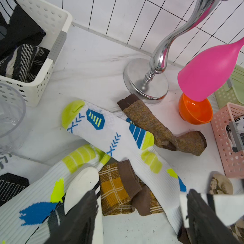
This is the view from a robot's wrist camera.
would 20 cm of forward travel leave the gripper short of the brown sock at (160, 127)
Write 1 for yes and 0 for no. 1
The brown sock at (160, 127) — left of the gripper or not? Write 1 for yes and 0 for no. 0
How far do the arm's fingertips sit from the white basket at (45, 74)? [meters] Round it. 0.24 m
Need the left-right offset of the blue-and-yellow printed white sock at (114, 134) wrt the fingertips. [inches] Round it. left 2 in
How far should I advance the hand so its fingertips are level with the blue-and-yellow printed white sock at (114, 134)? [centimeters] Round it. 20 cm
